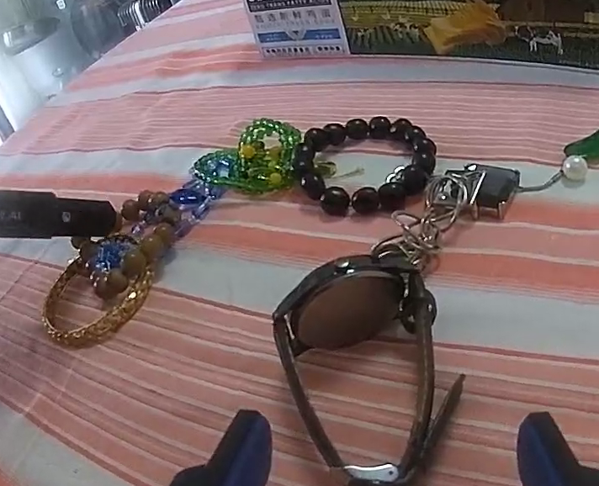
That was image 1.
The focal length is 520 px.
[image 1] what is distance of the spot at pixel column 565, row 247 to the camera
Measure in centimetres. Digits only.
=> 18.2
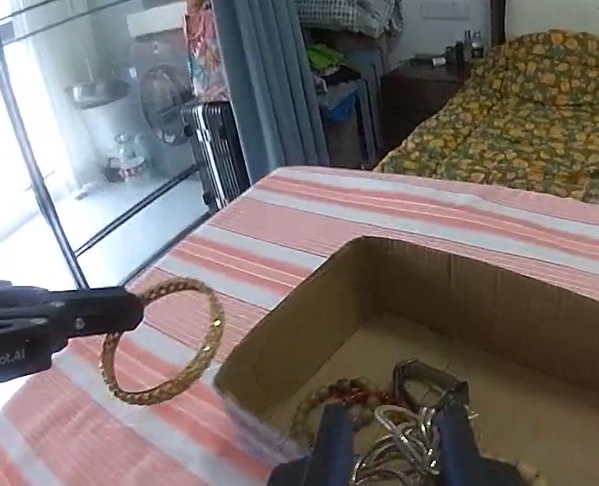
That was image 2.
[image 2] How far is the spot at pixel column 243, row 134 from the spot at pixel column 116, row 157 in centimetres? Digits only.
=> 146.1
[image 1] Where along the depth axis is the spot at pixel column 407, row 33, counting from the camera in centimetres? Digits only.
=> 32.9
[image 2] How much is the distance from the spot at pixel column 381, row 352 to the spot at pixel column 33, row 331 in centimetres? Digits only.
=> 34.8
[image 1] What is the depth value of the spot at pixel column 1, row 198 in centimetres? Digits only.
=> 19.6
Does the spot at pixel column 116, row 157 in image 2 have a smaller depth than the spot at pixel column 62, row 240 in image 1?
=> No
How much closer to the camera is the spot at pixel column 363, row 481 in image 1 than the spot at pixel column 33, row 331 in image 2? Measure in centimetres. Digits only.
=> 4.7
